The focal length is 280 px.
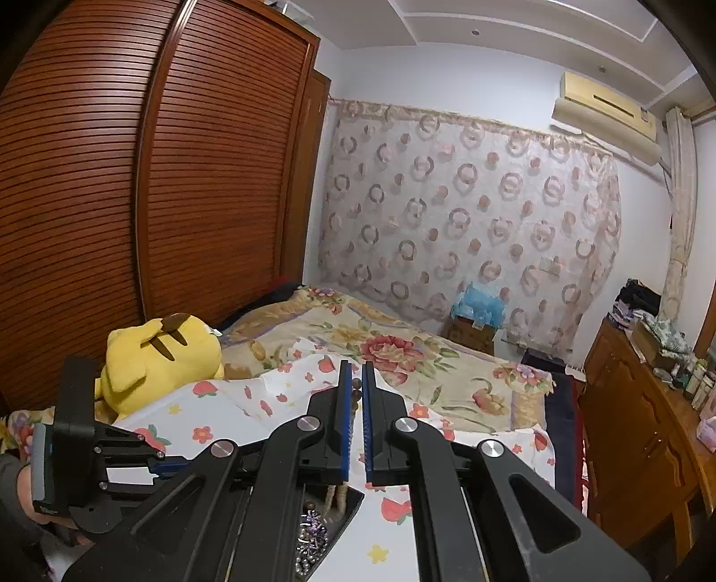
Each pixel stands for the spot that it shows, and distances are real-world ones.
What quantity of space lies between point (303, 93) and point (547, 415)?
1.77 meters

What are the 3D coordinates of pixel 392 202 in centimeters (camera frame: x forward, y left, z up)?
(196.1, -26.5, 74.8)

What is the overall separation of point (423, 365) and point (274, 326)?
637 millimetres

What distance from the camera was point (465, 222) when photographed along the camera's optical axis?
5.827 ft

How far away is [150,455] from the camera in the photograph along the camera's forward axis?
165mm

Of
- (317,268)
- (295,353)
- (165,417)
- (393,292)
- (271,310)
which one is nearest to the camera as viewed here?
(165,417)

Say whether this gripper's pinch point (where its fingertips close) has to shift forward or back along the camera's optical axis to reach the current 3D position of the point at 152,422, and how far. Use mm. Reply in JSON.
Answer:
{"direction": "forward", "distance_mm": 204}

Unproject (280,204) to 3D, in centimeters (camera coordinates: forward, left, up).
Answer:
(121.5, 36.2, 46.3)

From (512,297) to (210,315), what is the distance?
1.87 metres

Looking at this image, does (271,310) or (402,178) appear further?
(402,178)

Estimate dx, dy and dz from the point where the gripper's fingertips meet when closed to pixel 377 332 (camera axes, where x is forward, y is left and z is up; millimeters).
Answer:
(1175, -97, -109)

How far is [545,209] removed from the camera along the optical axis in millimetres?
1469

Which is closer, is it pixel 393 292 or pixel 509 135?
pixel 509 135

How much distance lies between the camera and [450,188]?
5.715 feet

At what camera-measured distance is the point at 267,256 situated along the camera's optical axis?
126.9cm

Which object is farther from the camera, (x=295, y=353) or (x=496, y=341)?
(x=496, y=341)

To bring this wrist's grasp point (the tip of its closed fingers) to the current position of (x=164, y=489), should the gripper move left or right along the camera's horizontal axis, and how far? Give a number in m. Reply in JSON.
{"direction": "left", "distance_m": 0.050}

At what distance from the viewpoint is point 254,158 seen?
973 millimetres

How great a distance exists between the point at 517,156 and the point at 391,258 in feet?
4.06

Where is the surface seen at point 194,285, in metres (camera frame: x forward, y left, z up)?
(0.927, 0.623, 0.064)

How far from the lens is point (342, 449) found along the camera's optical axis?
0.07m

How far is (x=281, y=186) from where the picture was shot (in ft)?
3.86

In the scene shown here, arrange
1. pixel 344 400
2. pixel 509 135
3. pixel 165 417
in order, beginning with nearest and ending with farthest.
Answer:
pixel 344 400 → pixel 165 417 → pixel 509 135

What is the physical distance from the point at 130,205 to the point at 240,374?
2.211 ft

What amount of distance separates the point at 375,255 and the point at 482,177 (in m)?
1.02

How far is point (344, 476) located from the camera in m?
0.07

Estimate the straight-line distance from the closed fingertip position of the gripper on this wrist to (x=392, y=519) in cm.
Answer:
29.1
